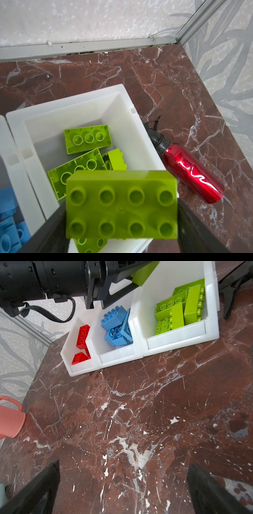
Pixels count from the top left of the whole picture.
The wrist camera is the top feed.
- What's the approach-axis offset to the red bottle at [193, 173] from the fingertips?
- Still 11.2 cm.
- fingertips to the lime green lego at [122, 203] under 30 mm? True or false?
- True
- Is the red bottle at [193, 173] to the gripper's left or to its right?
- Going by the photo, right.
